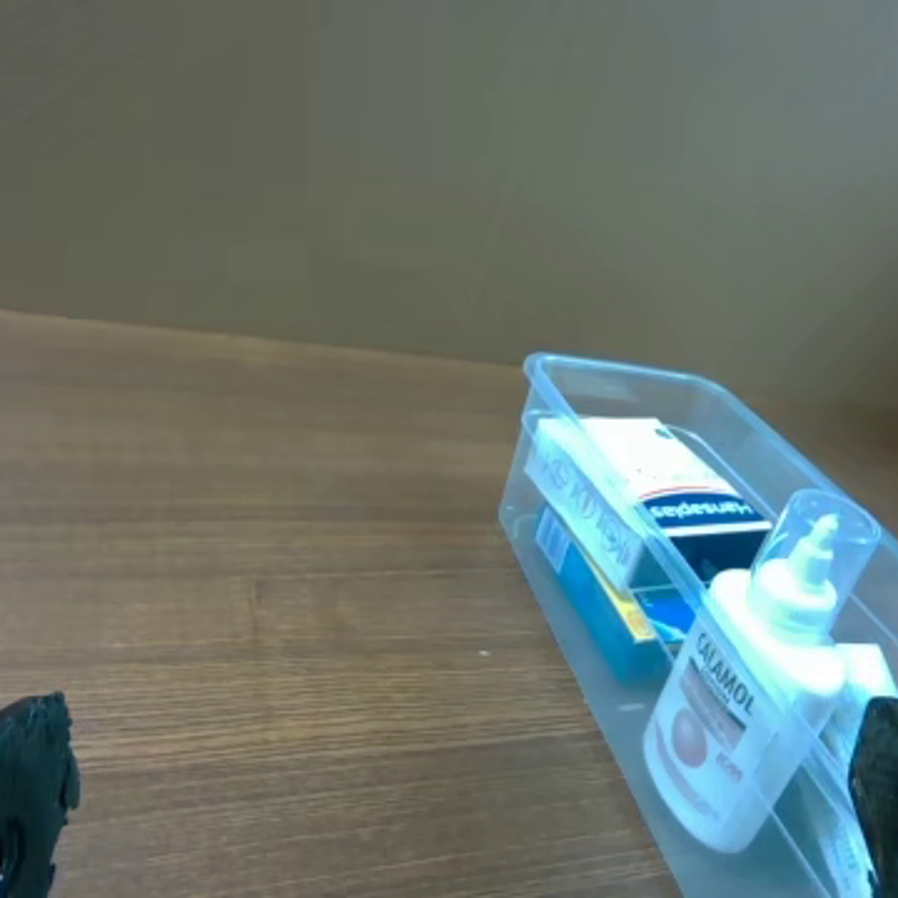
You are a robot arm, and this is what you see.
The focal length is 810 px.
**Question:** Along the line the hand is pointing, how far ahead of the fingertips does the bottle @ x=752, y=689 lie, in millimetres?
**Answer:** 134mm

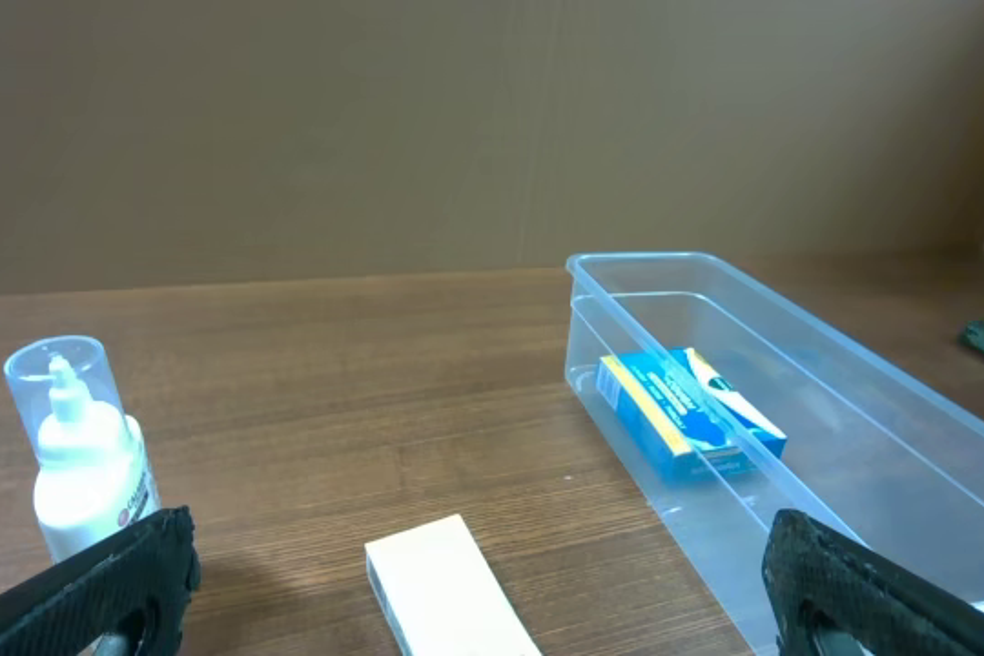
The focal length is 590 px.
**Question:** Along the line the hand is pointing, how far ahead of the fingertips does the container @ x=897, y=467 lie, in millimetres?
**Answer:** 188mm

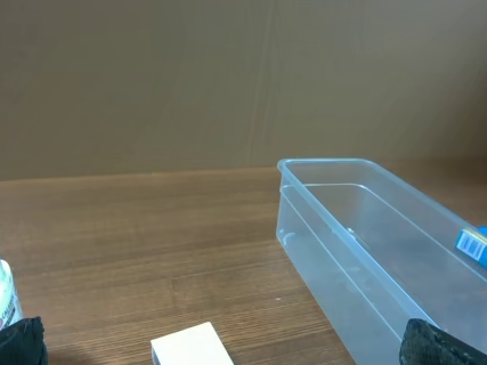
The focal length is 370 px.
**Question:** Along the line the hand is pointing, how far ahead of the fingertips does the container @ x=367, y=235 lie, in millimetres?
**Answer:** 340mm

